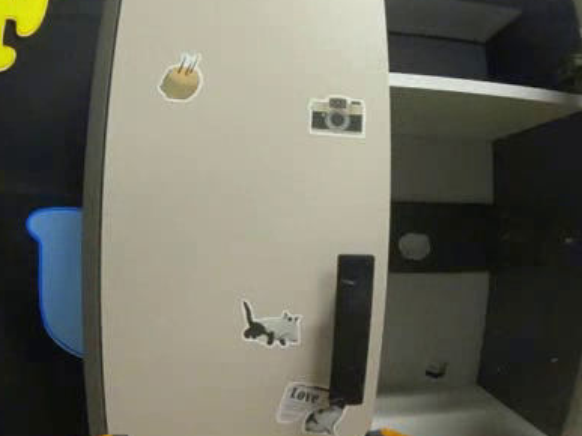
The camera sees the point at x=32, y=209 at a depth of 756 mm.
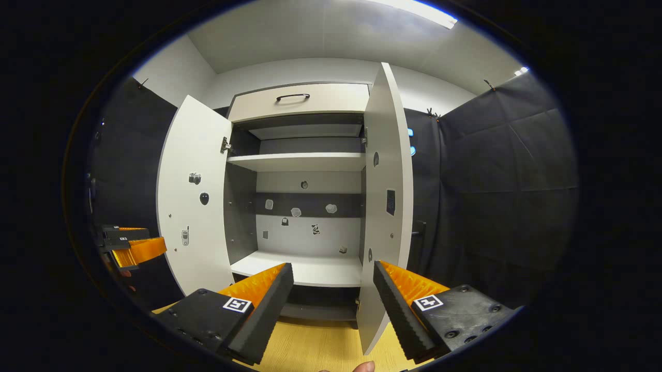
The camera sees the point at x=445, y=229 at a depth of 901 mm.
